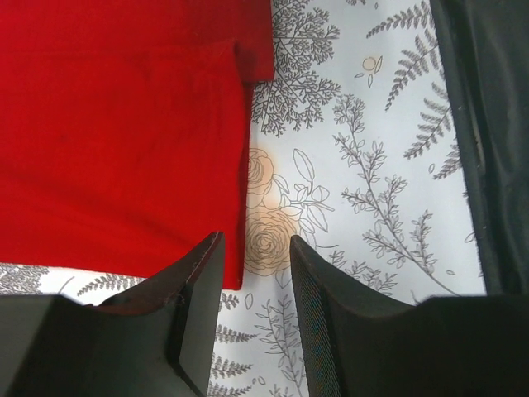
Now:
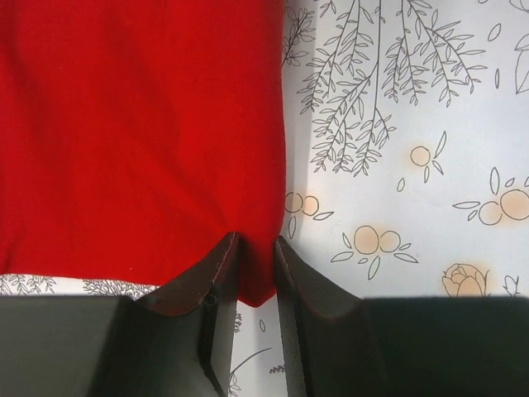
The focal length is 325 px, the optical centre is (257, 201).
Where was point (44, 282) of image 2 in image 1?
out of view
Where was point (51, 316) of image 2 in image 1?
on the gripper
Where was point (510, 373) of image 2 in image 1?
on the gripper
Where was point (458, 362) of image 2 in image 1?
on the gripper
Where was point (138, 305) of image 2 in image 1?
on the gripper
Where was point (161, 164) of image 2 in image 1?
out of view
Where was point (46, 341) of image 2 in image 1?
on the gripper
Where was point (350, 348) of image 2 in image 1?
on the gripper
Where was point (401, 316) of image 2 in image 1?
on the gripper
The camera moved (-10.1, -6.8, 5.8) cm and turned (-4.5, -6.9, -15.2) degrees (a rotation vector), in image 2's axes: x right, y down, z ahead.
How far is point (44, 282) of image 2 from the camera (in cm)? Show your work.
In image 1: out of view, so can't triangulate
Depth: about 18.4 cm
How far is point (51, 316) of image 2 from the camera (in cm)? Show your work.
In image 1: it moves with the camera, so can't triangulate
Depth: about 3.2 cm
